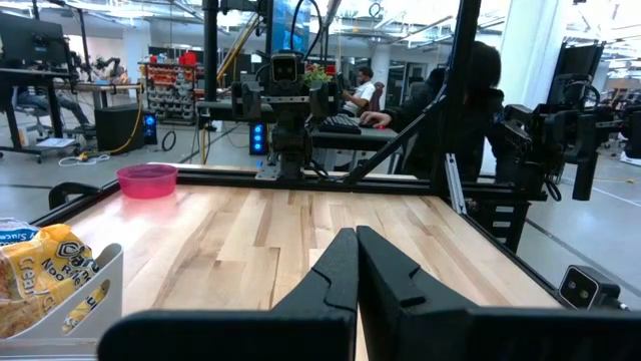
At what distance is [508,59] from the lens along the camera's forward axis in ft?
11.019

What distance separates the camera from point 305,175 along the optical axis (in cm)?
81.8

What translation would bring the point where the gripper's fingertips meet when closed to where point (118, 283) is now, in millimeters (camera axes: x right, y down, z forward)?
(-207, 77, 199)

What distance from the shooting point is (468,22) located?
2.230 feet

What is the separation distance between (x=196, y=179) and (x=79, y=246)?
497mm

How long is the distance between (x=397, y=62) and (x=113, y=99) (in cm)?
412.1

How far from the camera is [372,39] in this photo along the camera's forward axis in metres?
4.535

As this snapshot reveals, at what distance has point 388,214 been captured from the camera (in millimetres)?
659

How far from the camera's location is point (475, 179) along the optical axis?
2.933 feet

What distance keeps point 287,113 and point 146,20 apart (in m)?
5.110

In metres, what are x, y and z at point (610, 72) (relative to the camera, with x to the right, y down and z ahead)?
(3.412, -1.318, 3.817)

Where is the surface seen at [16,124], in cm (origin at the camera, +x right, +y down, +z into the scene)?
(-335.7, -64.3, 351.3)

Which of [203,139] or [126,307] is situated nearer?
[126,307]

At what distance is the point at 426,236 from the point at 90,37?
219.44 inches

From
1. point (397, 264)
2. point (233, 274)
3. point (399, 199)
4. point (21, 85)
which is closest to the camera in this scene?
point (397, 264)

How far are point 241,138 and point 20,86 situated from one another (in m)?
2.473

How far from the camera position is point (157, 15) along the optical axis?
177.63 inches

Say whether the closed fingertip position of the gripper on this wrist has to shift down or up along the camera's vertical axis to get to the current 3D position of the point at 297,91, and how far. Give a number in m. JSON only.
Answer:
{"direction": "up", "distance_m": 0.188}

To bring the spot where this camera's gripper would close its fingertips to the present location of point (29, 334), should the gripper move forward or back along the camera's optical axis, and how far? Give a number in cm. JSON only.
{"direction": "forward", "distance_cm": 9.7}

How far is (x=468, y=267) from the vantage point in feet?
1.570

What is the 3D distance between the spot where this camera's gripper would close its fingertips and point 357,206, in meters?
0.586

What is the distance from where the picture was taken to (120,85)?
422.6cm

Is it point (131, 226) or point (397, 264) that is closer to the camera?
point (397, 264)

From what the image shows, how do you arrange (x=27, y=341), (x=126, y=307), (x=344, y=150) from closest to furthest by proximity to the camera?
(x=27, y=341) < (x=126, y=307) < (x=344, y=150)

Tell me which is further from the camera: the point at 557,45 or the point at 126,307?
the point at 557,45

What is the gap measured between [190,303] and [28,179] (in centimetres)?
373.4

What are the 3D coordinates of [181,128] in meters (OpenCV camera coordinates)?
(-2.333, -0.902, 5.325)
